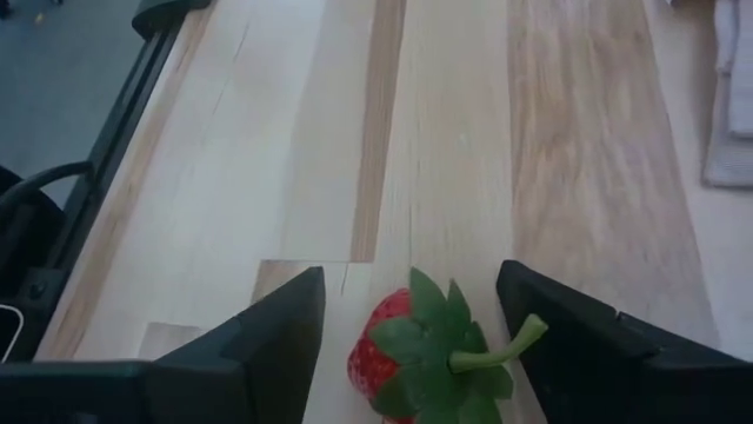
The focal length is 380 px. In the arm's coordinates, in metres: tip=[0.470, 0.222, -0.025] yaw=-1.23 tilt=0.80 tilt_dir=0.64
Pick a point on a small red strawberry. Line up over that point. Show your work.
Small red strawberry: pixel (405, 360)
Where the gripper would land: (415, 279)
Gap right in the picture ≈ -0.002 m
Gap up in the picture ≈ -0.023 m
Picture right, in the arm's axes = (cos(yaw), sin(yaw)) = (cos(-1.23), sin(-1.23)) = (0.334, -0.942)
Picture up, in the arm's axes = (-sin(yaw), cos(yaw)) = (0.942, 0.334)
Move = gap right × picture right + gap up × picture up = -0.002 × (0.334, -0.942) + (-0.023) × (0.942, 0.334) = (-0.022, -0.006) m
Goal = tip + move = (0.470, 0.222) + (-0.022, -0.006) = (0.448, 0.216) m
Distance to move = √((-0.022)² + (-0.006)²) = 0.023 m
Lined up already (within 0.02 m)? 0.023 ≥ 0.02, so no
